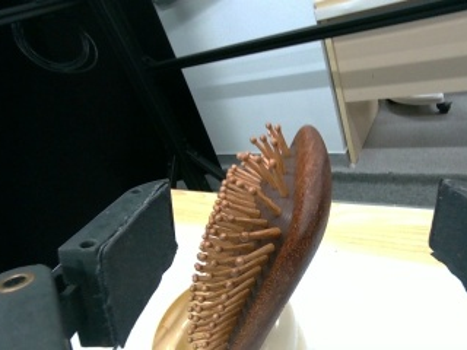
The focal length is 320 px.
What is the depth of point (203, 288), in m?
0.119
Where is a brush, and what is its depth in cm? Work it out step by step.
Location: (267, 218)
Endpoints: (209, 221), (312, 259)
Span in pixels = sqrt((312 - 209)**2 + (259 - 221)**2) = 110 px
Real span ~ 4.0 cm
Distance from the camera = focal length * real span / span in pixels = 320 * 4.0 / 110 = 11.6 cm
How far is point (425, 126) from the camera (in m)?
1.600
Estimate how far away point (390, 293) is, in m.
0.284
